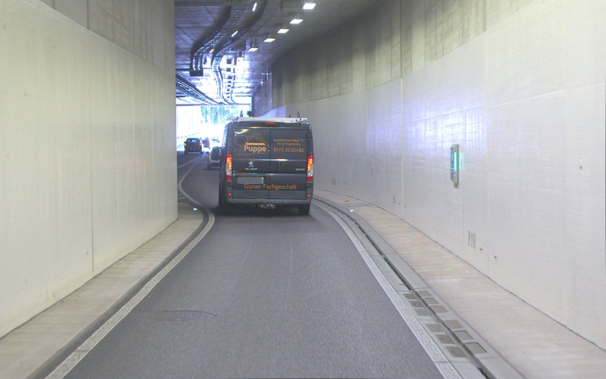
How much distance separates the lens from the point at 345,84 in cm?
3381

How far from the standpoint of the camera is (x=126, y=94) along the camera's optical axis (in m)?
15.3

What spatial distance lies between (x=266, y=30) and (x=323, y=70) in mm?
4998

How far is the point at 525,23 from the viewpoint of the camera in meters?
11.4

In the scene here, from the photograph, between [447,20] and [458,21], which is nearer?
[458,21]

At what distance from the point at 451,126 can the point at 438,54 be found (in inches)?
78.3

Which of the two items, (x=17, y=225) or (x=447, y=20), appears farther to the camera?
(x=447, y=20)

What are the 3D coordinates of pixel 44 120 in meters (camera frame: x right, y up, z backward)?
(-2.47, 0.62, -10.40)

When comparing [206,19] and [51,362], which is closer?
[51,362]

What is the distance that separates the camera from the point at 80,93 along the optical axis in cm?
1218

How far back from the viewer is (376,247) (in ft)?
58.9

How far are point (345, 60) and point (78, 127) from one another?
22226 mm

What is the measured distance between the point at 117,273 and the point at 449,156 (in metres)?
6.18

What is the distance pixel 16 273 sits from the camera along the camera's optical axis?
9.33 metres

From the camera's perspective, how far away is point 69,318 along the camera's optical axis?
403 inches

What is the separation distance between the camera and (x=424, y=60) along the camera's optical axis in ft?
68.5

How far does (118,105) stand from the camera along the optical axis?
14.7 meters

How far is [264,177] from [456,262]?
8976 millimetres

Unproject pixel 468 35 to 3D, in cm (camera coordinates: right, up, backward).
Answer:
(238, 211, -1535)

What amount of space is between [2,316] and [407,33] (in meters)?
15.9

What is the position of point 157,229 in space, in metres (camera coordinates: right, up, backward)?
(-2.45, -0.74, -18.36)

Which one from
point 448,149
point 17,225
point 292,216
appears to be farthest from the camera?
point 292,216

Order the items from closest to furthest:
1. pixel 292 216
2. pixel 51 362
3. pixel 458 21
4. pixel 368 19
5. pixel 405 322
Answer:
pixel 51 362
pixel 405 322
pixel 458 21
pixel 292 216
pixel 368 19
